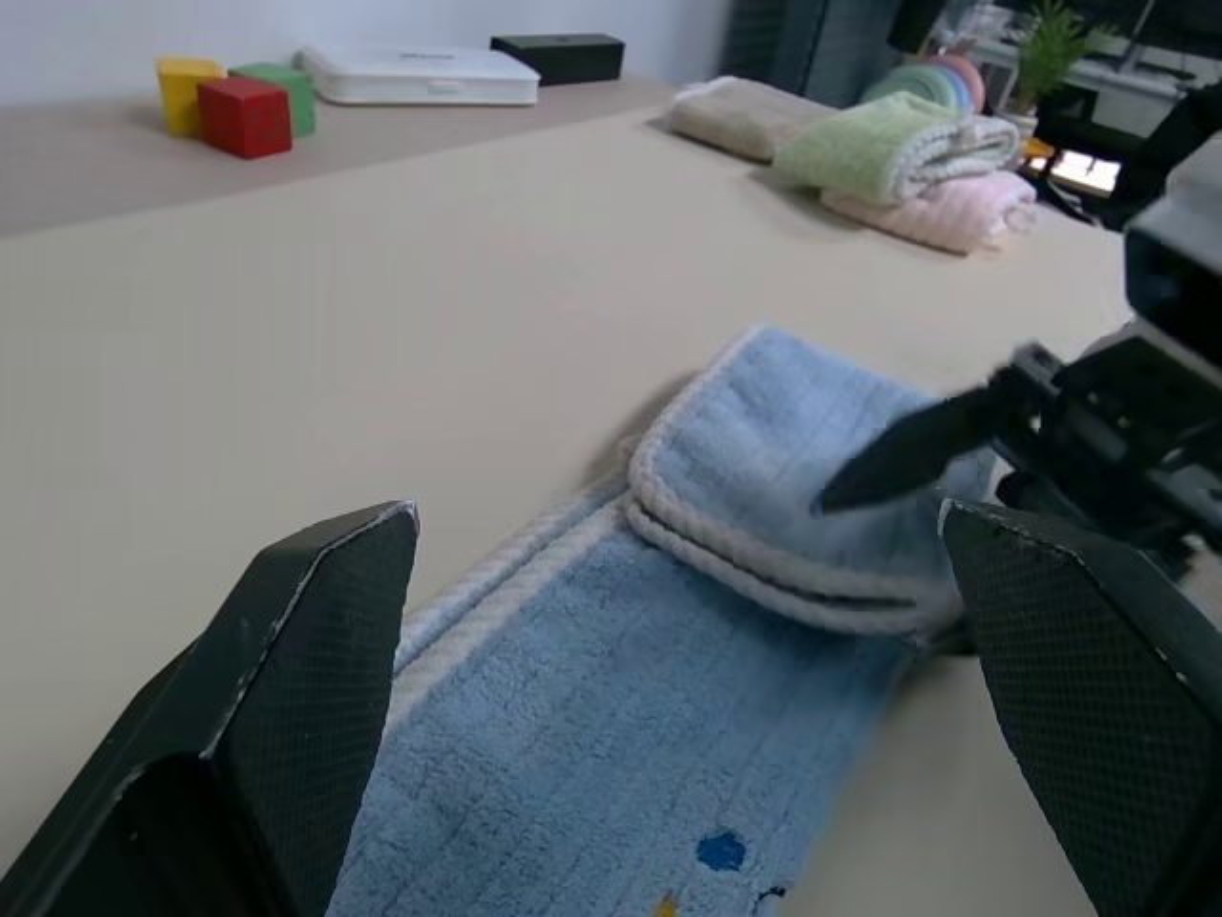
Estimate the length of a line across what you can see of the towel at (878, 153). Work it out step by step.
Physical size ≈ 14.5 cm
Edge pixels: (799, 181), (984, 118)
Apparent size = sqrt((984 - 799)^2 + (181 - 118)^2) = 195 px
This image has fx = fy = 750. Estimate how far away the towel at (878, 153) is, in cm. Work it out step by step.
Distance from the camera = focal length * physical size / apparent size = 750 * 14.5 / 195 = 55.8 cm
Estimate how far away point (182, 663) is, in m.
0.06
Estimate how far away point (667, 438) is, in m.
0.27
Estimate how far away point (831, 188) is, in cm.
56.8
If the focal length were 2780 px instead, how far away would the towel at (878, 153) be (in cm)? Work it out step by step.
Distance from the camera = focal length * physical size / apparent size = 2780 * 14.5 / 195 = 206.7 cm
